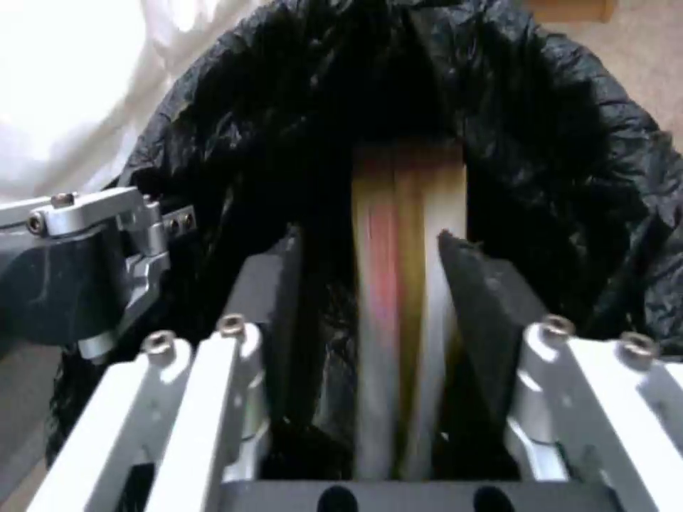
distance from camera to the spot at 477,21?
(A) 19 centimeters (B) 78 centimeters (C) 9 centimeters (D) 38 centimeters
A
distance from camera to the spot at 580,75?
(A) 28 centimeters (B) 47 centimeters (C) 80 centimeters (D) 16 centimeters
D
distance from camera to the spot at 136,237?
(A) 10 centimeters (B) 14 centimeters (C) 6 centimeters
B
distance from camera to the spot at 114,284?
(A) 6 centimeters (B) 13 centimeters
B
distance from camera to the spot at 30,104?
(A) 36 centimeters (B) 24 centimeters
A
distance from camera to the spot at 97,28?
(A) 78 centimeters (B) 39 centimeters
B
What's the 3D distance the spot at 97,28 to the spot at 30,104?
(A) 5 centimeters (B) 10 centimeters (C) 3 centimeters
B
